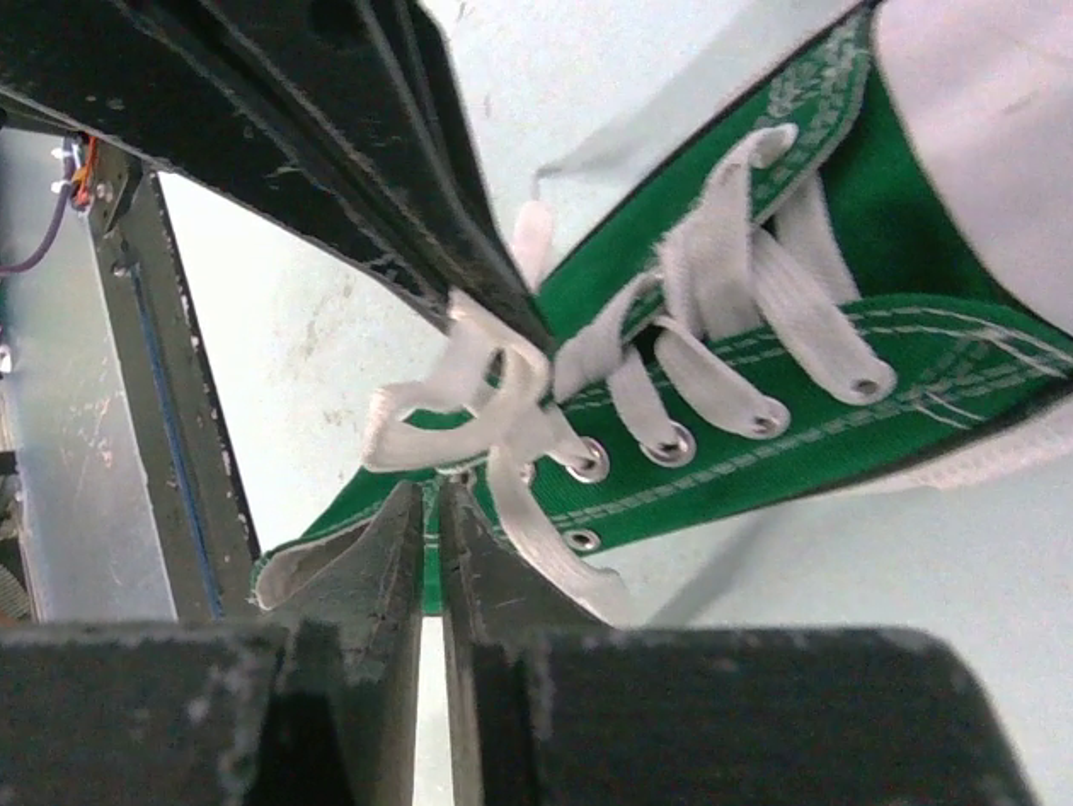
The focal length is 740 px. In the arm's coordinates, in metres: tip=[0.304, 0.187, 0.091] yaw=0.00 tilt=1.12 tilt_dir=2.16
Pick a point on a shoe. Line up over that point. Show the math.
Shoe: at (843, 314)
Spot straight below the gripper: (665, 464)
Gap right in the picture ~ 0.068 m
Gap up in the picture ~ 0.033 m
Picture right, in the arm's axes = (cos(yaw), sin(yaw)) = (cos(0.00), sin(0.00)) = (1.000, 0.000)
Picture up, in the arm's axes = (-sin(yaw), cos(yaw)) = (0.000, 1.000)
Move = gap right * picture right + gap up * picture up = 0.068 * (1.000, 0.000) + 0.033 * (0.000, 1.000) = (0.068, 0.033) m
Target = tip + move = (0.304, 0.187) + (0.068, 0.033) = (0.372, 0.220) m
Distance to move = sqrt(0.068**2 + 0.033**2) = 0.076 m
Lined up before the move (within 0.02 m)? 0.076 >= 0.02, so no
